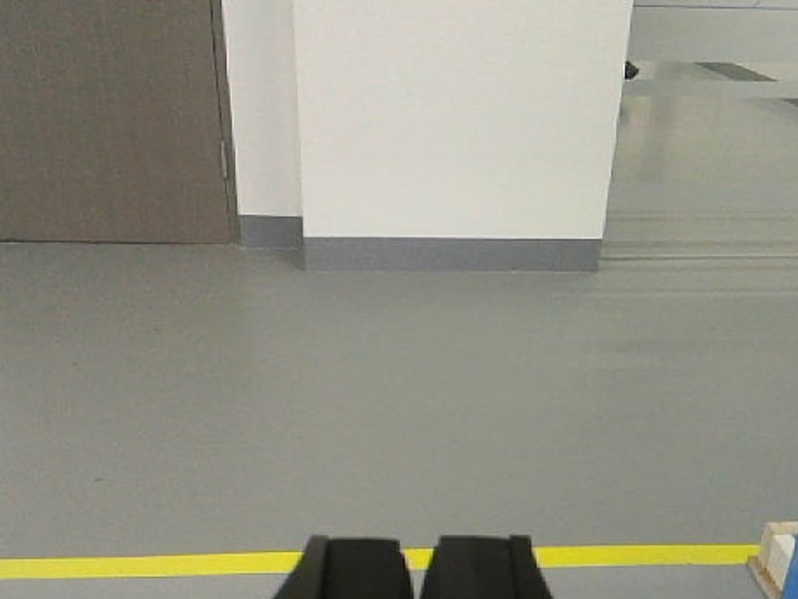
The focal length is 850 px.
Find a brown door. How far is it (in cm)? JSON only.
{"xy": [80, 113], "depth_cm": 278.9}
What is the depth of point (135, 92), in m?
2.757
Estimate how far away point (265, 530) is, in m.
1.583
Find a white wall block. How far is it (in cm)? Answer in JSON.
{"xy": [459, 122], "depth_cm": 259.3}
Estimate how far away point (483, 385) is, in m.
2.091
